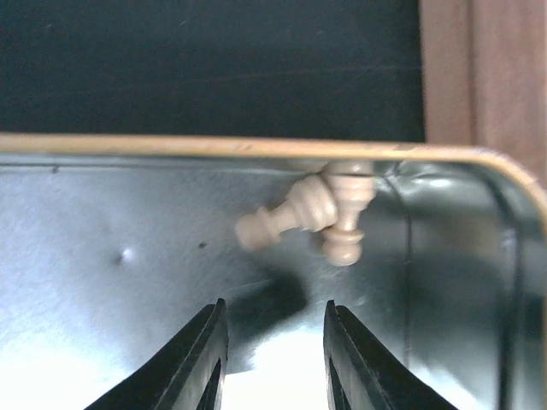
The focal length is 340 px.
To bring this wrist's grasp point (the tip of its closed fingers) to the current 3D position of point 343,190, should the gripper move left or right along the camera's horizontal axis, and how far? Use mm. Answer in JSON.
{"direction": "right", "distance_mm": 18}

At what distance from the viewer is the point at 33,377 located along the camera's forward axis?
0.321 feet

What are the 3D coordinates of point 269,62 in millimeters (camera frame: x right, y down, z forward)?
(-2, -47, 108)

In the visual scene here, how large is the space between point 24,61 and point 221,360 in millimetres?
102

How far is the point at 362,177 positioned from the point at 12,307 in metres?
0.107

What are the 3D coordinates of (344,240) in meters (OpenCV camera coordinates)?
(0.020, 0.010, 0.096)

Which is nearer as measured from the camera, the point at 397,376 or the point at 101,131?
the point at 397,376

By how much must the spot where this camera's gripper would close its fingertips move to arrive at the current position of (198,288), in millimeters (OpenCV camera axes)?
(-24, -8, 9)

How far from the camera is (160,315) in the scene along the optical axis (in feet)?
0.338

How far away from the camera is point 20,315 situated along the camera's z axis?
0.097 m

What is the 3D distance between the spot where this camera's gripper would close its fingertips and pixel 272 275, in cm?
1.8

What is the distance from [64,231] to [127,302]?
0.028 metres

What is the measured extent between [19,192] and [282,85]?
84mm

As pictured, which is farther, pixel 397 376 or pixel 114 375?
pixel 114 375

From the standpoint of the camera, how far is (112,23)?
0.329 ft

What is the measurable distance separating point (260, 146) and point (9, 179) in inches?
2.94

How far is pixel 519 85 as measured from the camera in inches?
3.71

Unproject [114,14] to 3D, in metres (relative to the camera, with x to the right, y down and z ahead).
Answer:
(-0.049, -0.058, 0.100)

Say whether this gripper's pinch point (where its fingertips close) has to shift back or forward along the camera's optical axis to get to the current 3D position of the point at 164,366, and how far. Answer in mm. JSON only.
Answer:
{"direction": "back", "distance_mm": 37}

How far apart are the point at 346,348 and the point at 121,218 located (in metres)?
0.073

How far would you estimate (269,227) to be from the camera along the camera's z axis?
0.298 ft

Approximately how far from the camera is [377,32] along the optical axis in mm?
113

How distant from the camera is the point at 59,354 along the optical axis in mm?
99

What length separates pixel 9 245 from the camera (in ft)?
0.313

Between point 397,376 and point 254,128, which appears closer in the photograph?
point 397,376
